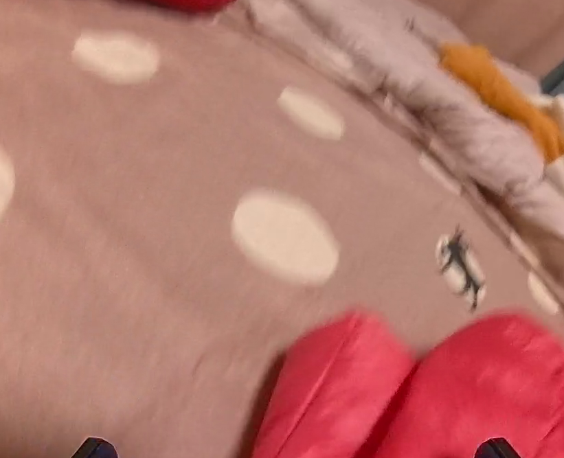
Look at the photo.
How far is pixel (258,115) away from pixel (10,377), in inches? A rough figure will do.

10

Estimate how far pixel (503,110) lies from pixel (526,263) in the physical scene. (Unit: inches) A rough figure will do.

13

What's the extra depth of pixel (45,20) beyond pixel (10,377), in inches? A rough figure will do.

6

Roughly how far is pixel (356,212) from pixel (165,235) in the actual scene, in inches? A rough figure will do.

6

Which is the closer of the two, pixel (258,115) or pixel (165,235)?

pixel (165,235)

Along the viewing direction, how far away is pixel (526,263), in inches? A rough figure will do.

19

